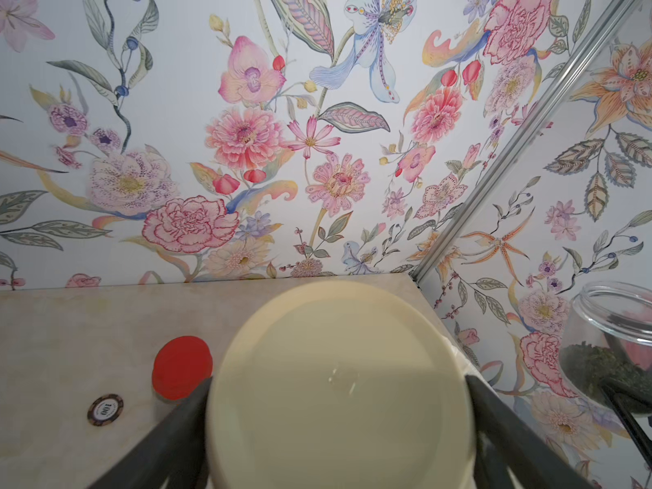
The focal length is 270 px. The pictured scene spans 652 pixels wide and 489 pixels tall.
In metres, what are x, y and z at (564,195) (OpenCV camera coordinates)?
(0.597, -0.115, 0.646)

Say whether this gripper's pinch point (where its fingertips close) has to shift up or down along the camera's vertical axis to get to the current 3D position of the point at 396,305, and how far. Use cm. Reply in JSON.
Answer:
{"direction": "up", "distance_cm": 2.7}

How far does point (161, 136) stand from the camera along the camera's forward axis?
0.424m

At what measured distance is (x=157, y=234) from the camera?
0.523m

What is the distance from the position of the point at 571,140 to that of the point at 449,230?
373 mm

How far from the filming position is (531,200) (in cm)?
70.6

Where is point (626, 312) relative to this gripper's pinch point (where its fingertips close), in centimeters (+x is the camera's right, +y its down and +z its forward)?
(27.5, 1.1, 14.2)

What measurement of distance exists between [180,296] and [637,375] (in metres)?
0.683

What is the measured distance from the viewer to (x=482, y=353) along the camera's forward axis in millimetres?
814

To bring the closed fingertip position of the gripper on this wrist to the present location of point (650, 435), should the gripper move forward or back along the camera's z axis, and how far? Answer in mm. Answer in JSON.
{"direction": "forward", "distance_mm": 135}

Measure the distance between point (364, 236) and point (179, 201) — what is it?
44.5cm

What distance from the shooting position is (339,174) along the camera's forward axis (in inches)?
23.08

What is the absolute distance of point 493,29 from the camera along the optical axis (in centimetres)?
49.9

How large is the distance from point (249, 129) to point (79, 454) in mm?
482

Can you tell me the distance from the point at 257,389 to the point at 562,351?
1.145 feet

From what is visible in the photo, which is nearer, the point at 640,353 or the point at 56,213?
the point at 640,353

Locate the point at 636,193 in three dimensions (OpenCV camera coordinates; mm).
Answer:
(663, -101, 539)

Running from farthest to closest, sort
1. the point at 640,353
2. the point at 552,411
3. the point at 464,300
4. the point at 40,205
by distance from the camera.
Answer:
1. the point at 464,300
2. the point at 552,411
3. the point at 40,205
4. the point at 640,353

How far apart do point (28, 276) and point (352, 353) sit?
2.089 feet

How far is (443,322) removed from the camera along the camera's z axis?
3.042 ft

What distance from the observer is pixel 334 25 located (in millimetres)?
407

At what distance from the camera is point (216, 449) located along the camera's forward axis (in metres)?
0.072

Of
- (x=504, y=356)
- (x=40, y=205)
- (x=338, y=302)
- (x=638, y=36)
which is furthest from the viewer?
(x=504, y=356)

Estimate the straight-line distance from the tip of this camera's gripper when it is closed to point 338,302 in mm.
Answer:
29

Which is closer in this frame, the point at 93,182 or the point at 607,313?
the point at 607,313

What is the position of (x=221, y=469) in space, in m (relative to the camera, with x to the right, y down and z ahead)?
(-0.025, 0.051, 0.070)

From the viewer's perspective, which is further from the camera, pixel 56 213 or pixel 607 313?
pixel 56 213
